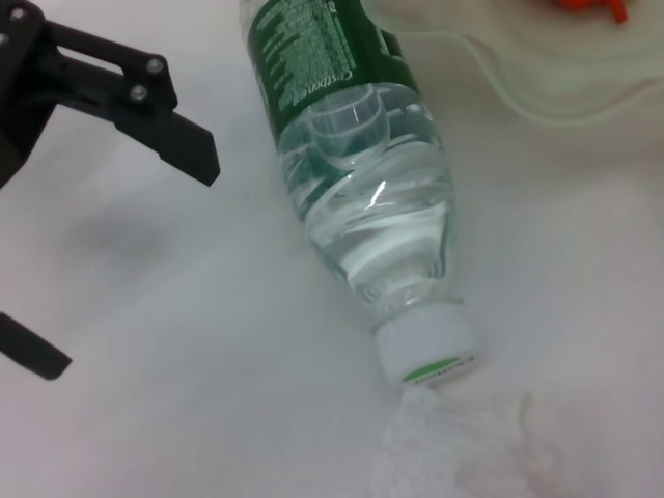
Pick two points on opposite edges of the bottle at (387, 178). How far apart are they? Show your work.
Physical size ≈ 5.5 cm
Edge pixels: (292, 204), (446, 162)
Size in the image = sqrt((446 - 292)^2 + (204 - 162)^2) = 160 px
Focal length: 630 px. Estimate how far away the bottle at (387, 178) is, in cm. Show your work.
Distance = focal length * physical size / size in the image = 630 * 5.5 / 160 = 21.7 cm
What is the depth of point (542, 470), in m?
0.209
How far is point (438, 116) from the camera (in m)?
0.268
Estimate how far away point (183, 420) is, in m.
0.239
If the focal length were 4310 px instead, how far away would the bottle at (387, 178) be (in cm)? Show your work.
Distance = focal length * physical size / size in the image = 4310 * 5.5 / 160 = 148.2 cm
